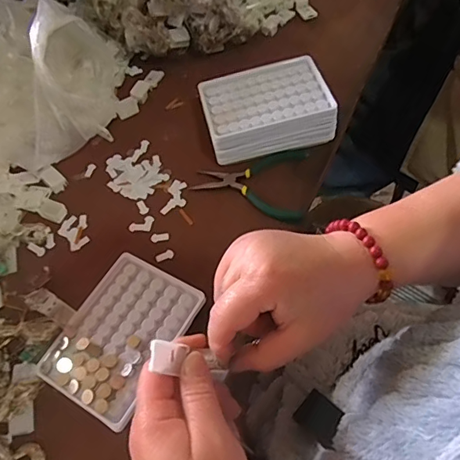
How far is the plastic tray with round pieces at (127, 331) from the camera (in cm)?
40.0
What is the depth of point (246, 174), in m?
0.47
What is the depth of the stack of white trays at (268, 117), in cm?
49.8
